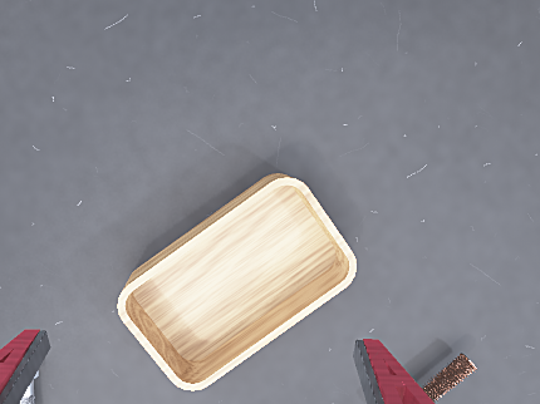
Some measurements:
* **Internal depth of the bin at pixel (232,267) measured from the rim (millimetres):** 22
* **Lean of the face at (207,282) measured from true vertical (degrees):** 90
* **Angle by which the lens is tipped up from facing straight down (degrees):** 13
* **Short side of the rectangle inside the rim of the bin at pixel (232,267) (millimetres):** 64
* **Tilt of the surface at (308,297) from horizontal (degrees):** 89
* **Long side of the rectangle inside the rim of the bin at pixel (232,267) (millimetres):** 113
